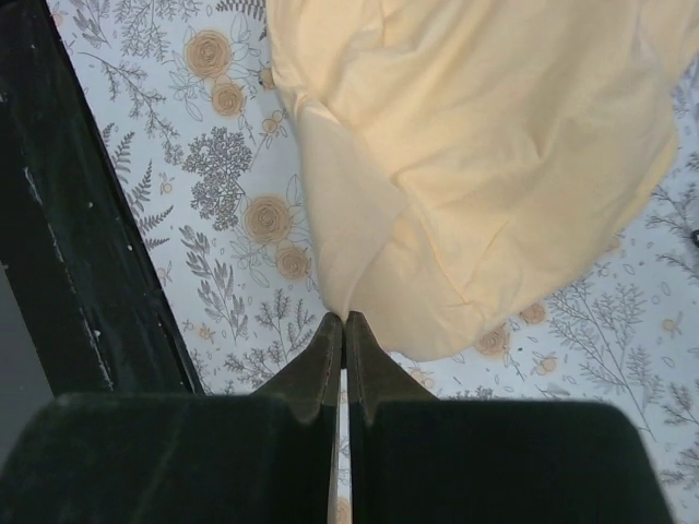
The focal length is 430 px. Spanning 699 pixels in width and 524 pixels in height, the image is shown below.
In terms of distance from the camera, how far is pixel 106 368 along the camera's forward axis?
1.230 feet

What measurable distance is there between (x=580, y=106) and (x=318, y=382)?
282 millimetres

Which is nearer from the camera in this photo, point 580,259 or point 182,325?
point 580,259

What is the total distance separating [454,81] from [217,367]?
297 millimetres

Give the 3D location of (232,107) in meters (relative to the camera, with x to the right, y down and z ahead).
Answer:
(-0.098, -0.133, 0.355)

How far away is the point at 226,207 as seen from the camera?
360 millimetres

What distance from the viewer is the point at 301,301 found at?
35.8cm

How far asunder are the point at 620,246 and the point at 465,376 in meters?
0.160

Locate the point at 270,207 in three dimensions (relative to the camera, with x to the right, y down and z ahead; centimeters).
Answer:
(-6.6, -4.9, 35.7)

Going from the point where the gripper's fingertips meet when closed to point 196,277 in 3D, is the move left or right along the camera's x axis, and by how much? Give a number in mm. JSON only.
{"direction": "left", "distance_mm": 130}

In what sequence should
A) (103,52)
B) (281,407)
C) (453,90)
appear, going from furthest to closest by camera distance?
(103,52)
(453,90)
(281,407)

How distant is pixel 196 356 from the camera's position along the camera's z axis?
1.207 ft

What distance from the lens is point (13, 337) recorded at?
0.381 m

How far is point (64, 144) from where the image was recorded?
14.55 inches

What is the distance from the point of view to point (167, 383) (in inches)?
14.62

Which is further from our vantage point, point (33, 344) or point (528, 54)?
point (33, 344)

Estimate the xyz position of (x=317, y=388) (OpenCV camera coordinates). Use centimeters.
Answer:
(-0.6, 2.3, 8.2)

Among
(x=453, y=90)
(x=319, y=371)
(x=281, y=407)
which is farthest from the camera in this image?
(x=453, y=90)

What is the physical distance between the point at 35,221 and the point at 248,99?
0.217m

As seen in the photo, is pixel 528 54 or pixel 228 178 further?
pixel 228 178

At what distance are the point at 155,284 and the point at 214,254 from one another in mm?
59

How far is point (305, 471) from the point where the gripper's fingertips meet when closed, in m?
0.098

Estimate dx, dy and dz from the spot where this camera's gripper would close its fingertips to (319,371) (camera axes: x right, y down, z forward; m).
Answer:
(-0.005, 0.003, -0.059)

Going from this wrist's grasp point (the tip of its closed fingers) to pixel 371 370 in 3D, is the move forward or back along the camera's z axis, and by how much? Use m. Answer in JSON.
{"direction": "back", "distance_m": 0.058}

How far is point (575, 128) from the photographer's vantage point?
0.286 metres

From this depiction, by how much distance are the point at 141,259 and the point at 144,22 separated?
0.657ft

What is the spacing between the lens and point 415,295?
29.8cm
